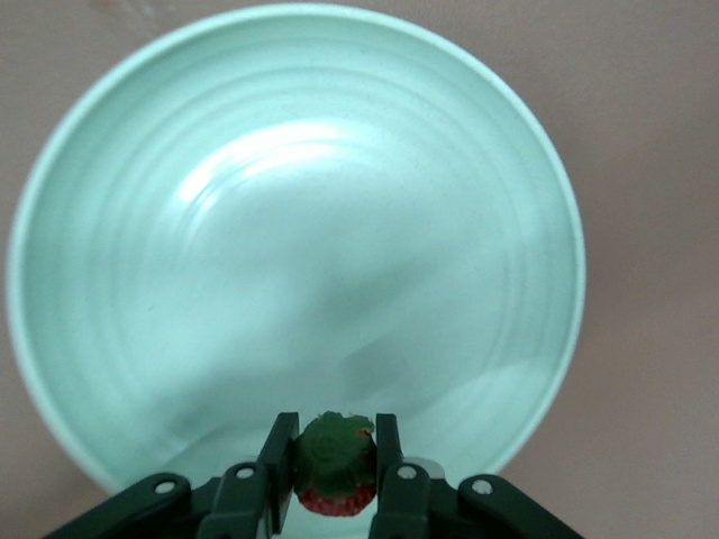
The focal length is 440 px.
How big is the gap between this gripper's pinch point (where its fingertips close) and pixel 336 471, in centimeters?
3.3

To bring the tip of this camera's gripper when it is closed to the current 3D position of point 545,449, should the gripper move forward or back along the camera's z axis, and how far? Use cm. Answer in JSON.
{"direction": "forward", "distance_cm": 4.7}

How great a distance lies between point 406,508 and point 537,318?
0.345 ft

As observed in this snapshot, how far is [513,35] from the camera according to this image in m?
0.167

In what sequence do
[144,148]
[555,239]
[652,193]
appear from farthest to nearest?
[652,193]
[555,239]
[144,148]

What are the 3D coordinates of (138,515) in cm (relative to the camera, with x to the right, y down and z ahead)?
(-5.1, 5.5, 9.8)

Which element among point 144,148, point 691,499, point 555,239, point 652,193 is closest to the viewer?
point 144,148

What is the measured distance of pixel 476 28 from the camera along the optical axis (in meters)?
0.164

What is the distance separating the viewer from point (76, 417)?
0.487 ft

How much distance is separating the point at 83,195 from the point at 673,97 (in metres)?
0.232

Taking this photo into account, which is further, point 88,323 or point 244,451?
point 244,451

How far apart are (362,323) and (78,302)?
0.102m

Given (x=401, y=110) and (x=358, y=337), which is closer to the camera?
(x=401, y=110)

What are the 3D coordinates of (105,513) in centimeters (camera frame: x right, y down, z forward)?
(-5.9, 5.4, 9.8)

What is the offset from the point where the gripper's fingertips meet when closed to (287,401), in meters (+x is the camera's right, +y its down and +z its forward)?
(-0.021, -0.010, 0.015)

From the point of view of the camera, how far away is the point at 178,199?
15.6cm

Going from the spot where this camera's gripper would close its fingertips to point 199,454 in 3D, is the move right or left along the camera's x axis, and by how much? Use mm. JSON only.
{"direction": "left", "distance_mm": 54}

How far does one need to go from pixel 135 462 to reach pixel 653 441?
0.242m

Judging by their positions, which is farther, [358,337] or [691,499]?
[691,499]

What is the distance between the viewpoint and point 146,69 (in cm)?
12.8

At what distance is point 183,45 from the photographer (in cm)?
12.8

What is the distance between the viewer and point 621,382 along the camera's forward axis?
8.28 inches

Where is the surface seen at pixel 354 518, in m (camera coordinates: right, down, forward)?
(-0.004, 0.102, 0.181)

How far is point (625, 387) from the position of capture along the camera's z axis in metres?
0.211

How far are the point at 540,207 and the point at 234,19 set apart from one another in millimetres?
122

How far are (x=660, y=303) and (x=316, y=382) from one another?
6.48 inches

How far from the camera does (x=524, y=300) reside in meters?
0.177
